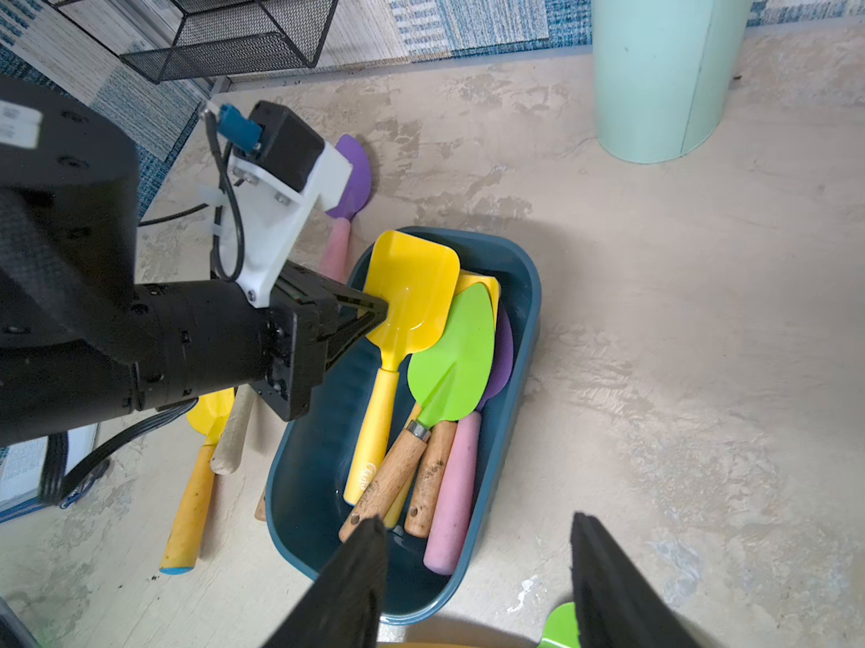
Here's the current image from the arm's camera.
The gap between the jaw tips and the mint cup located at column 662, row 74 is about 32.1 cm.
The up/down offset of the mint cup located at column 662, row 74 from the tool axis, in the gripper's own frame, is 12.1 cm up.
